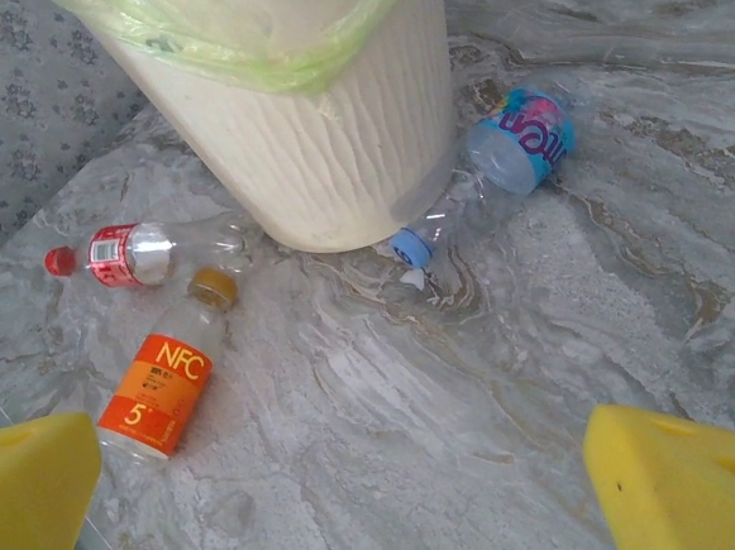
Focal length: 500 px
Quick question: the bin near (335, 158) or the red-labelled bottle near (130, 253), which is closer to the gripper's fingertips?
the bin
The red-labelled bottle near (130, 253) won't move. To reach it, does the blue-labelled bottle near (515, 133) go up or down in the image?
down
To get the blue-labelled bottle near (515, 133) over to the bin near (335, 158), would it have to go right or left in the image?
left
